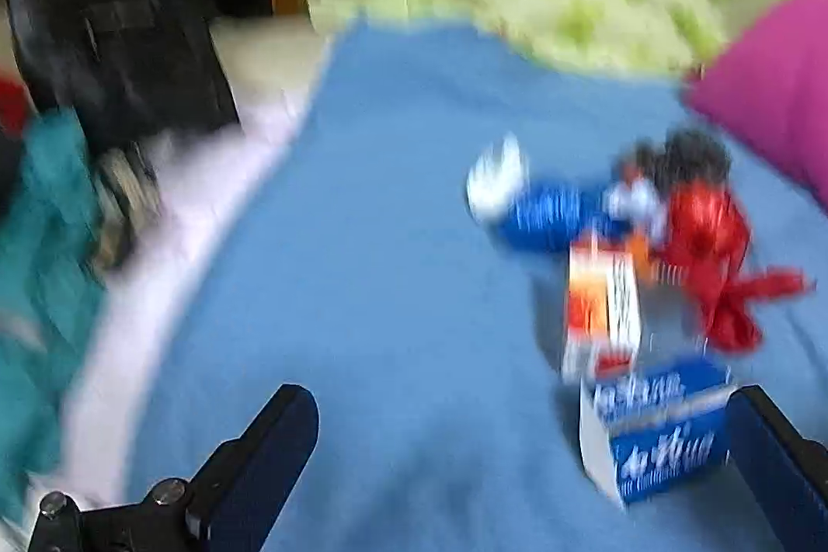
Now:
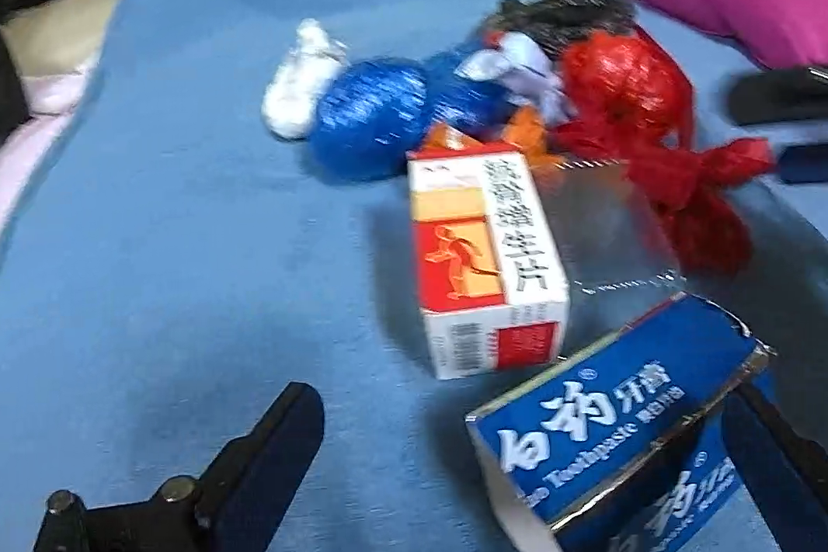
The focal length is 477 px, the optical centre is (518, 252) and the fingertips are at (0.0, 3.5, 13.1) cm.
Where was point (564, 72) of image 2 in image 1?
[668, 210]
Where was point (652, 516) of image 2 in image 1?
[656, 445]
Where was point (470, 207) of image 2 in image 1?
[600, 285]
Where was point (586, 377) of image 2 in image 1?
[640, 373]
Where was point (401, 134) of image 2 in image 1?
[565, 231]
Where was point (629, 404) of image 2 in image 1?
[657, 387]
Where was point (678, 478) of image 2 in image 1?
[674, 430]
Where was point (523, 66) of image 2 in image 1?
[643, 200]
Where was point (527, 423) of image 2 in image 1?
[607, 384]
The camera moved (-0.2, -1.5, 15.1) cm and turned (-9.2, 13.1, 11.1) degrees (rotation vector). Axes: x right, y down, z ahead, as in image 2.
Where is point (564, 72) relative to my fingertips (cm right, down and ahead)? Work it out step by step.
Same point in image 1: (668, 210)
Lens distortion: too large to triangulate
Depth: about 26.4 cm
Right of the camera: about 2.7 cm
Down from the camera: about -10.5 cm
From the fingertips = (right, down, depth) - fingertips = (2.7, -10.5, 26.4) - (0.0, 3.5, 13.1) = (2.7, -14.0, 13.3) cm
Between the fingers? no
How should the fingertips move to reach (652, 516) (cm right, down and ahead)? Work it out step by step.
Same point in image 1: (656, 445)
Lens distortion: noticeable, but triangulation still works here
Without the rotation = (656, 445) rotated by (9.2, -13.1, -11.1) degrees = (564, 337)
Parallax in y = 337 - 516 = -179 px
Pixels from centre = 337 - 252 = 85 px
Depth = (focal length * move down - pixels from centre * move ahead) / parallax = (477 * (-1.5) - 85 * 15.1) / (-179) = (-715.5 - 1283.5) / (-179) = -1999 / (-179) = 11.2 cm
Right of the camera: about 3.7 cm
Down from the camera: about 7.2 cm
From the fingertips = (right, down, depth) - fingertips = (3.7, 7.2, 11.2) - (0.0, 3.5, 13.1) = (3.7, 3.7, -1.9) cm
Between the fingers? no
